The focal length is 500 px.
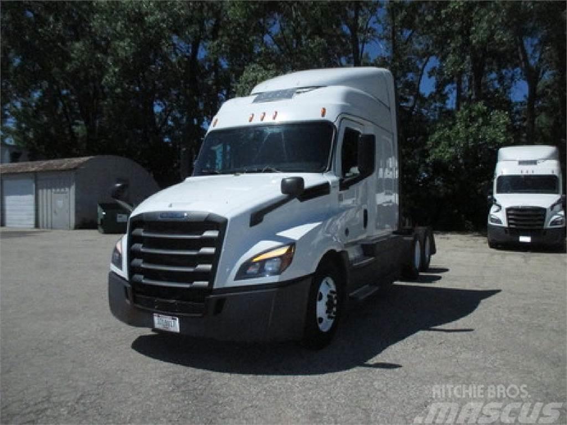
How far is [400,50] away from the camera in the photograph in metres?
25.6

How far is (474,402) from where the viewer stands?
13.5 ft

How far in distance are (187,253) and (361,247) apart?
262 cm

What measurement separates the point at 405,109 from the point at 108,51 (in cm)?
1642

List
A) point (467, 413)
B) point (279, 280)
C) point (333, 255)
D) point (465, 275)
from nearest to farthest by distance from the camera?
point (467, 413) → point (279, 280) → point (333, 255) → point (465, 275)

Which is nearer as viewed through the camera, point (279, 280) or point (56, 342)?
point (279, 280)

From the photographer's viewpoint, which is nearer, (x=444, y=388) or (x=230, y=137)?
(x=444, y=388)

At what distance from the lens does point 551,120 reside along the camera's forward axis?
25.0 m

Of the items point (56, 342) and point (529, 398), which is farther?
point (56, 342)

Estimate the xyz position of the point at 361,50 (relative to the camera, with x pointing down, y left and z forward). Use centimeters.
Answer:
(-836, -401, 2595)

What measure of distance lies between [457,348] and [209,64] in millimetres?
25879

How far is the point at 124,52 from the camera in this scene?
81.6ft

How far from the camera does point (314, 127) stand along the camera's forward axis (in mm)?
6109

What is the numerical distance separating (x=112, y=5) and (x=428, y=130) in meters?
16.4

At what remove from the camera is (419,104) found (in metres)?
25.9

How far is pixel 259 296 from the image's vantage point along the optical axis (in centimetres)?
461

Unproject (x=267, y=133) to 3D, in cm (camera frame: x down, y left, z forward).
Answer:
(-98, 20, 628)

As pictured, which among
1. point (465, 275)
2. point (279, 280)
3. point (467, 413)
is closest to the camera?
point (467, 413)

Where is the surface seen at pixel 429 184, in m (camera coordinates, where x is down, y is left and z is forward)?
(-1.44, -7.39, 25.39)

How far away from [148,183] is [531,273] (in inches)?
865

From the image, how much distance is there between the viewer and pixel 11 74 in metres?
30.7

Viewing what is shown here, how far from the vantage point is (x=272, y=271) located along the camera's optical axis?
4688 mm

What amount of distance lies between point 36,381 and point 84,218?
21727 millimetres
